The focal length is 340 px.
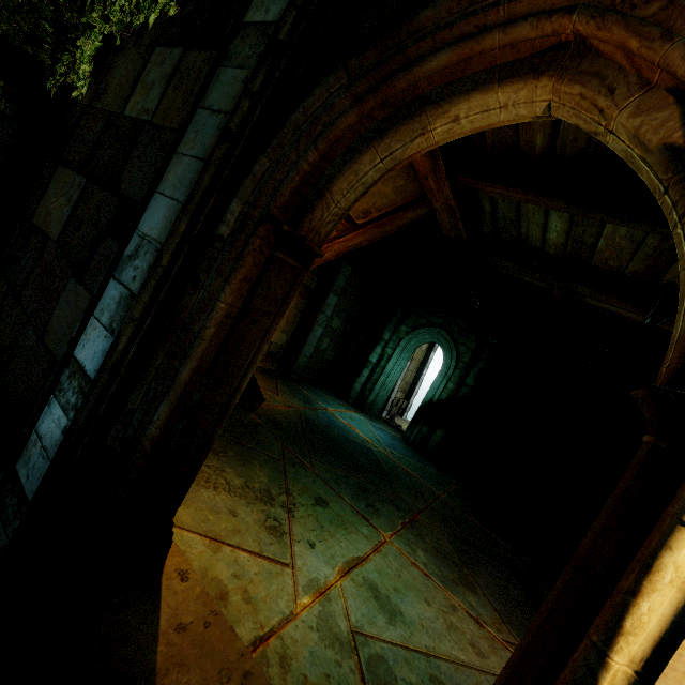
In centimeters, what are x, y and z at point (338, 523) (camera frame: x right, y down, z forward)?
(-6, 284, 537)

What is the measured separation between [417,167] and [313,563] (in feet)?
15.8

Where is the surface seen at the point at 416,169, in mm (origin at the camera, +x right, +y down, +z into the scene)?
(816, -1897, 3758)

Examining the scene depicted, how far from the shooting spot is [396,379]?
45.0 ft

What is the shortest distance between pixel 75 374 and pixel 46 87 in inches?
171

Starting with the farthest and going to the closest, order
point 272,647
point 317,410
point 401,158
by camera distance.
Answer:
point 317,410
point 272,647
point 401,158

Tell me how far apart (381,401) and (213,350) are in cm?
1196

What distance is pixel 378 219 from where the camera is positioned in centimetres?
453

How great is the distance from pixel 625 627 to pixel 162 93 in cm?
457

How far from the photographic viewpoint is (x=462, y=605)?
5.07 meters

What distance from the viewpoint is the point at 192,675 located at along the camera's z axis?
194 cm

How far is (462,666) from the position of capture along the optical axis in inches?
156

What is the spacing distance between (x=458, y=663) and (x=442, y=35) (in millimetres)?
5798

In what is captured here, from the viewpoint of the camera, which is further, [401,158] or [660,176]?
[401,158]

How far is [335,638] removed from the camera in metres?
3.43

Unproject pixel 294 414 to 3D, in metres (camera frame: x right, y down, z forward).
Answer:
(-1.27, 1.93, 9.14)

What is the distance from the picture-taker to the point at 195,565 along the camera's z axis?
337 cm

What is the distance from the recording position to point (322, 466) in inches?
277

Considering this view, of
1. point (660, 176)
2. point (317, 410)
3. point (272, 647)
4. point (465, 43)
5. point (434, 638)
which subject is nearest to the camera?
point (660, 176)

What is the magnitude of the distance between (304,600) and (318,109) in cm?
446

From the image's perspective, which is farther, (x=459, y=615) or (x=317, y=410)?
(x=317, y=410)

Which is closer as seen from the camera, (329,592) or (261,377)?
(329,592)

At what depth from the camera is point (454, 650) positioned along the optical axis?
4.12 m
